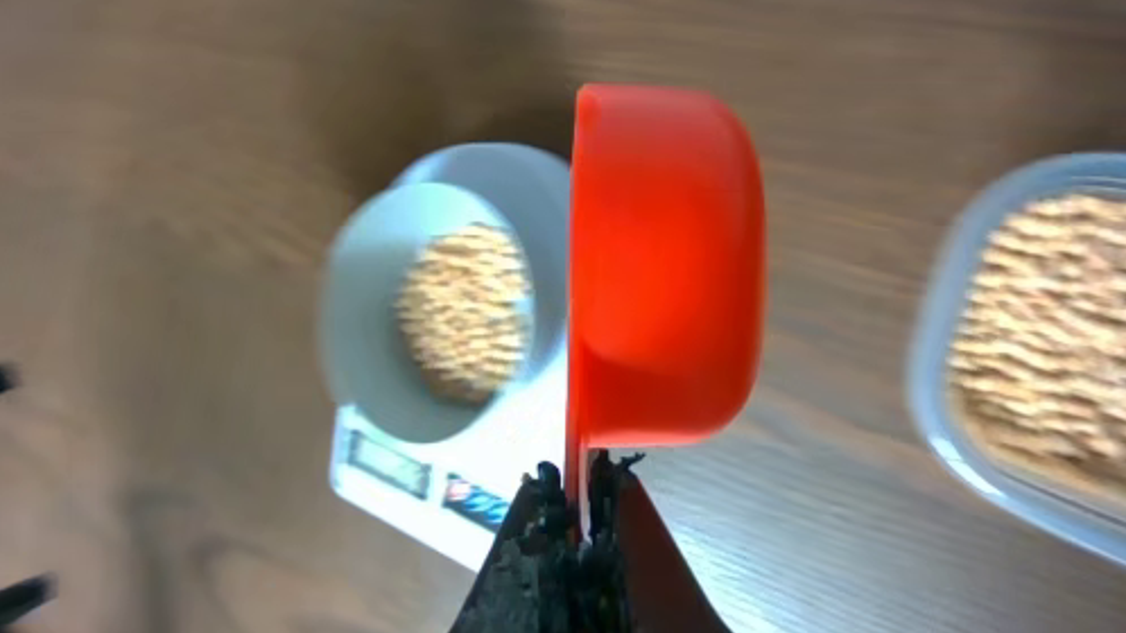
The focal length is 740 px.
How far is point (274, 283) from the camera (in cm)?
50.0
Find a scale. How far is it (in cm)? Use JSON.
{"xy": [437, 487], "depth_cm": 40.1}
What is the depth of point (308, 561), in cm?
46.7
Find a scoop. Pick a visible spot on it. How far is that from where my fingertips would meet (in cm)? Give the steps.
Where the fingertips would meet: pixel (556, 536), depth ≈ 9.5 cm
Scoop: pixel (668, 206), depth ≈ 10.4 cm
Ahead = object depth − fingertip depth = 10.4 − 9.5 = 0.9 cm
Right of the fingertips ≈ 1.6 cm
Down from the fingertips ≈ -4.3 cm
Distance = √(ahead² + right² + down²) = √(0.9² + 1.6² + (-4.3)²) = 4.7 cm
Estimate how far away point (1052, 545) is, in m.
0.280
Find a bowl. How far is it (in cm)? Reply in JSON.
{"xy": [412, 213], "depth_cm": 35.9}
